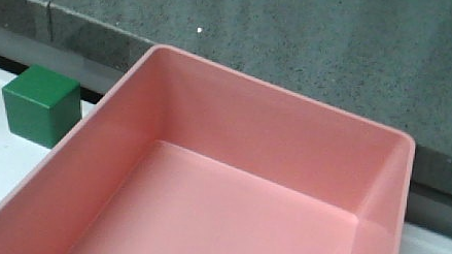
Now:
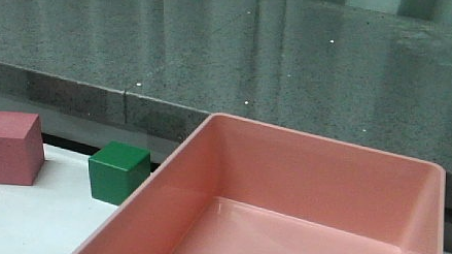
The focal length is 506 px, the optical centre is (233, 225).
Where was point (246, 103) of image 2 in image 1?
[199, 31]
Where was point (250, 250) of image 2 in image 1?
[192, 213]
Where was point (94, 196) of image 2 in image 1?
[12, 131]
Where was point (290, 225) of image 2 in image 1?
[240, 183]
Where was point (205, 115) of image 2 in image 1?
[147, 45]
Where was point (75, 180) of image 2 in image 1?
out of view
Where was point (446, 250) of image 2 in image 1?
[406, 221]
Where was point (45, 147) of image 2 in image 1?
out of view
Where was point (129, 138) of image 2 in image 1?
[58, 60]
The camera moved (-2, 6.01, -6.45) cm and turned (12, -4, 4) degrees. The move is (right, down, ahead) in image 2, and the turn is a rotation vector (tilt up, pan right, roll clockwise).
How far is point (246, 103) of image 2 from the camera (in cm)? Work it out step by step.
In image 1: (199, 31)
Lens distortion: small
Without the rotation = (199, 31) rotated by (-12, 4, -4) degrees = (226, 147)
Shift in y = 147 - 103 = 44 px
Pixels from centre = 147 - 225 = -78 px
Depth = (focal length * move down - pixels from centre * move ahead) / shift = (506 * 6.01 - (-78) * (-6.45)) / 44 = (3041.06 - 503.1) / 44 = 2537.96 / 44 = 57.7 cm
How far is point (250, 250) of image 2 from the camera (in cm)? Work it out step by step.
In image 1: (192, 213)
Lens distortion: small
Without the rotation = (192, 213) rotated by (-12, 4, -4) degrees = (230, 322)
Shift in y = 322 - 250 = 72 px
Pixels from centre = 322 - 225 = 97 px
Depth = (focal length * move down - pixels from centre * move ahead) / shift = (506 * 6.01 - 97 * (-6.45)) / 72 = (3041.06 - (-625.65)) / 72 = 3666.71 / 72 = 50.9 cm
